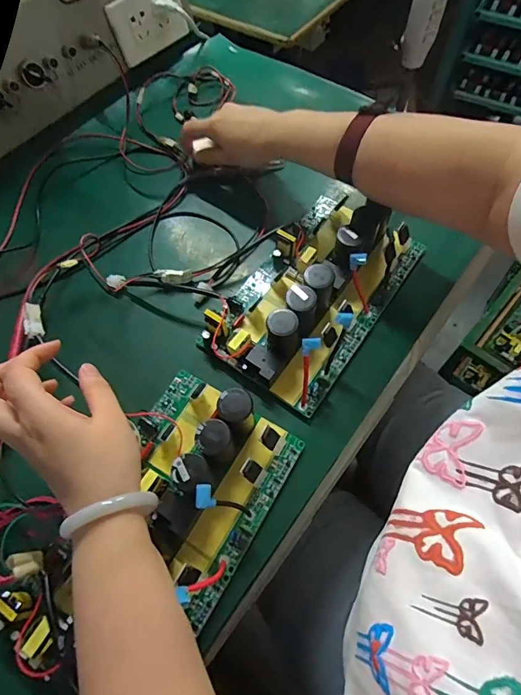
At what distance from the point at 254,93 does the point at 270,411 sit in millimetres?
497

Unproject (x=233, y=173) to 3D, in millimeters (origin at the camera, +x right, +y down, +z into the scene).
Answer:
(-34, -218, 514)

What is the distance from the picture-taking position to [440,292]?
0.448m

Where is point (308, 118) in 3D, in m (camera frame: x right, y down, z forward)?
(0.048, -0.227, 0.405)

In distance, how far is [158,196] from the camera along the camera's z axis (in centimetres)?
51.3

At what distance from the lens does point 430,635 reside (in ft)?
0.690

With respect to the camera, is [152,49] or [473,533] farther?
[152,49]

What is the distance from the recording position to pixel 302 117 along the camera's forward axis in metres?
0.410

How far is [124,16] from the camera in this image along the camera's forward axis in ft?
1.735

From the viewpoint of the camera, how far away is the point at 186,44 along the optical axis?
0.600 m

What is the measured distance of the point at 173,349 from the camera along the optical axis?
42.9cm

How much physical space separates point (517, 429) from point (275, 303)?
25.5cm

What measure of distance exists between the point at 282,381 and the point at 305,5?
2.326 ft

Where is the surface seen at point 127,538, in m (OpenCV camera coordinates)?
(-0.083, 0.119, 0.264)

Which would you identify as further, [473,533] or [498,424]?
[498,424]

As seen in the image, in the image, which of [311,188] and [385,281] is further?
[311,188]

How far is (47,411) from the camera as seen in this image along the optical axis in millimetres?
271

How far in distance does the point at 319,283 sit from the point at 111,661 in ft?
1.022

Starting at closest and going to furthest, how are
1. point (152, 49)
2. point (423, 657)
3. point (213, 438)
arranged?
point (423, 657), point (213, 438), point (152, 49)

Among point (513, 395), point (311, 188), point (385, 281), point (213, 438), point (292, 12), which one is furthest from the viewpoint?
point (292, 12)

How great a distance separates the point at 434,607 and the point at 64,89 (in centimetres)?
65.3

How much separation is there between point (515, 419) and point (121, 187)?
49.2 cm

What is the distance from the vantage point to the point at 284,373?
0.398 meters
